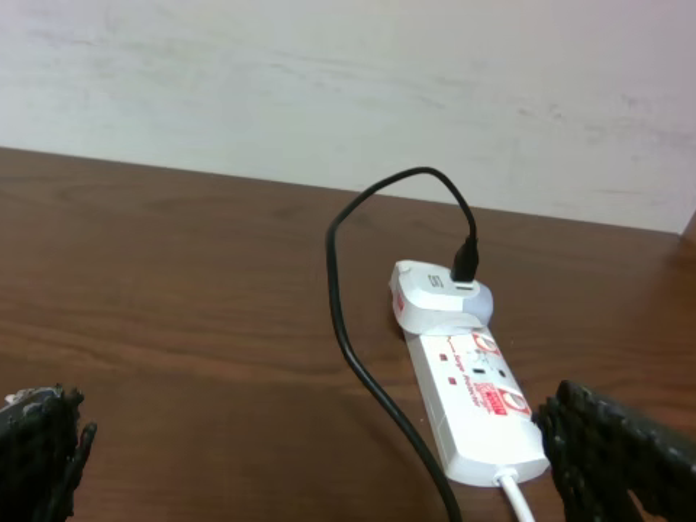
Which of pixel 316,476 and pixel 366,173 is the camera farther from? Tell me briefly.
Seen from the camera, of pixel 316,476 and pixel 366,173 the further one is pixel 366,173.
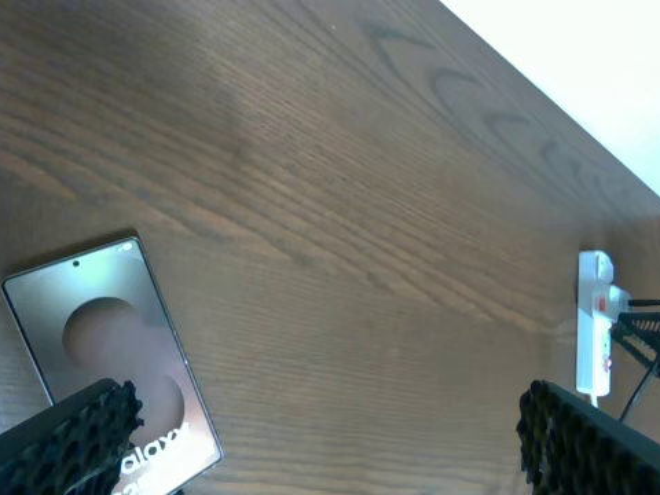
Which of pixel 590,178 and pixel 431,211 is the camera farther from? Tell me briefly.
Seen from the camera, of pixel 590,178 and pixel 431,211 the further one is pixel 590,178.
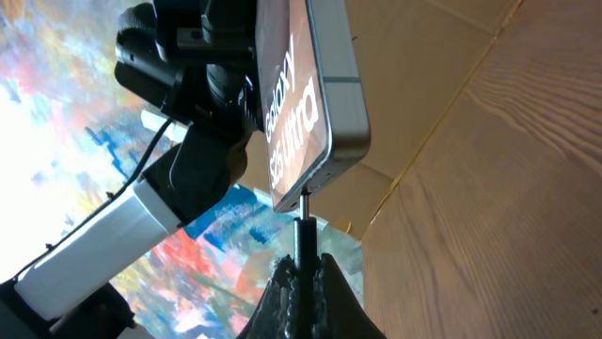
Which of pixel 163,262 and pixel 405,218 is the camera farther from? Tell me briefly.
Seen from the camera, of pixel 163,262 and pixel 405,218 the further one is pixel 163,262.
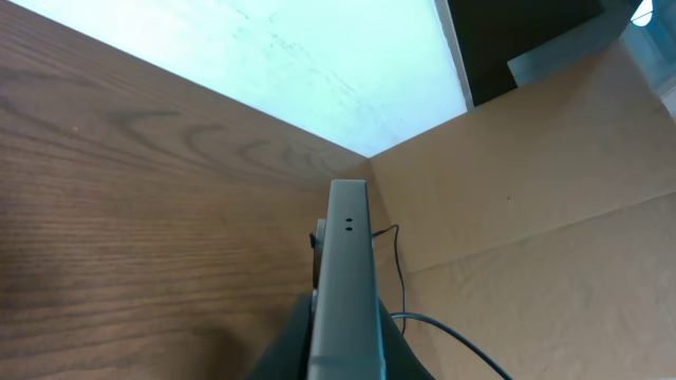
Which of pixel 109,76 and pixel 74,295 is the camera farther from? Tell me briefly.
Seen from the camera, of pixel 109,76 and pixel 74,295 the further one is pixel 109,76.
